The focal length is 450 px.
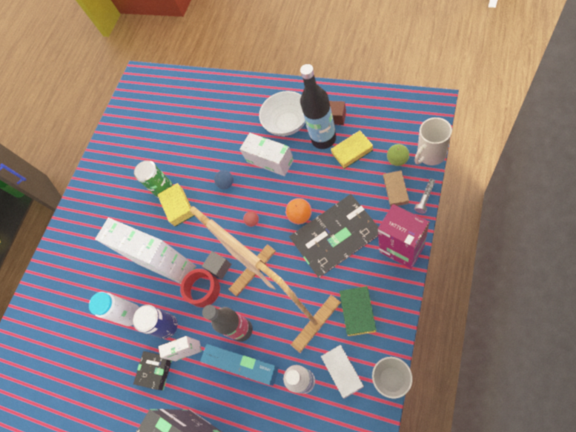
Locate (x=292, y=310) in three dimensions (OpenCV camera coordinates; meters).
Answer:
(0.012, 0.244, 1.149)

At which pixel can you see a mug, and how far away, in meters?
(433, 134), 1.223 meters

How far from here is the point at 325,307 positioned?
1.12 m

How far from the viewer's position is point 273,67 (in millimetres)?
2340

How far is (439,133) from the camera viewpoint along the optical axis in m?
1.21

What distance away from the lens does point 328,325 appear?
1.12 meters

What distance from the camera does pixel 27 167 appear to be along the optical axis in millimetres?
2162

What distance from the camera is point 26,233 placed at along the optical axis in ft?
7.38

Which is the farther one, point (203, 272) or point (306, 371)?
point (203, 272)

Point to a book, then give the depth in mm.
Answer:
(335,235), 1195 mm

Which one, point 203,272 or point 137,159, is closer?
point 203,272

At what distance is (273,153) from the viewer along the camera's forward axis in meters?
1.26

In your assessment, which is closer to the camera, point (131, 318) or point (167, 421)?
point (167, 421)

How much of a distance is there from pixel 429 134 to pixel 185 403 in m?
0.95

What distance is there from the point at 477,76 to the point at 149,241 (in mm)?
1714

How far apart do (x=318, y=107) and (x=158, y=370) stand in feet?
2.56

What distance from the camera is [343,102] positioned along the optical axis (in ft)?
4.30

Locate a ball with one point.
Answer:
(223, 179)

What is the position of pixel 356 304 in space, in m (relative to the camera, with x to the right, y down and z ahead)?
(0.169, 0.218, 1.096)

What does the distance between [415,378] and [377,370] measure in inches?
28.12

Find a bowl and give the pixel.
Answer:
(282, 113)
